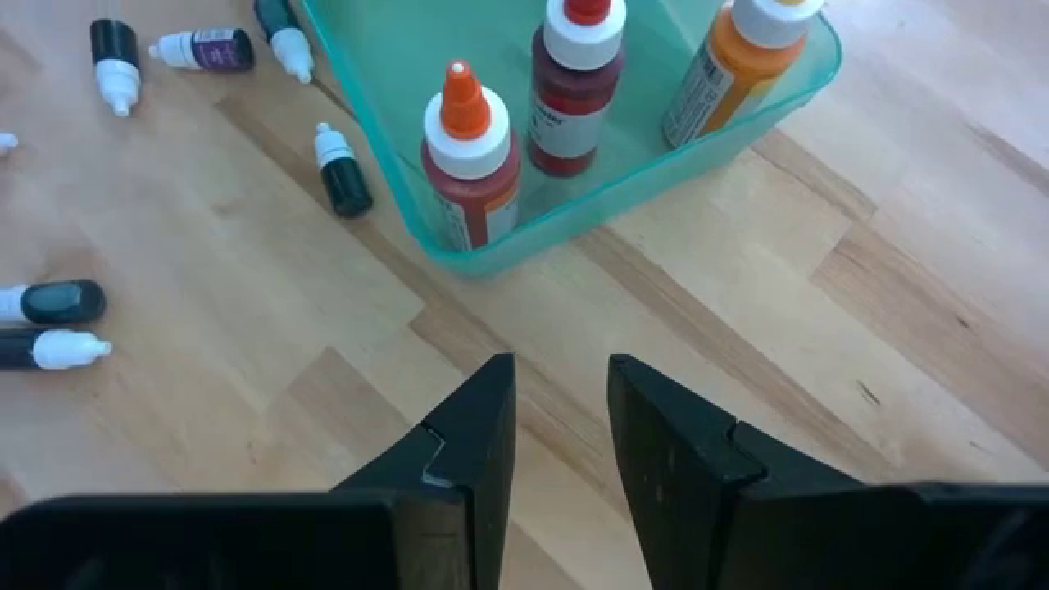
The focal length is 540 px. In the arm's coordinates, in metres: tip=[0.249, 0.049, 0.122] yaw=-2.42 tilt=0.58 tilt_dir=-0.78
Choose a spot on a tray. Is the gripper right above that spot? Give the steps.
Tray: at (494, 246)
Where the gripper would land: (559, 400)
Gap right in the image ≈ -0.025 m
Gap up in the image ≈ 0.055 m
Image right, in the arm's axes = (cos(yaw), sin(yaw)) = (cos(-2.42), sin(-2.42)) = (-0.751, -0.661)
Image up, in the arm's axes = (-sin(yaw), cos(yaw)) = (0.661, -0.751)
Move = gap right * image right + gap up * image up = -0.025 * (-0.751, -0.661) + 0.055 * (0.661, -0.751) = (0.055, -0.025) m
New position = tip + move = (0.249, 0.049) + (0.055, -0.025) = (0.304, 0.024) m
Length of the move = sqrt(0.055^2 + (-0.025)^2) = 0.060 m
Lined up (within 0.02 m)? 0.060 >= 0.02, so no
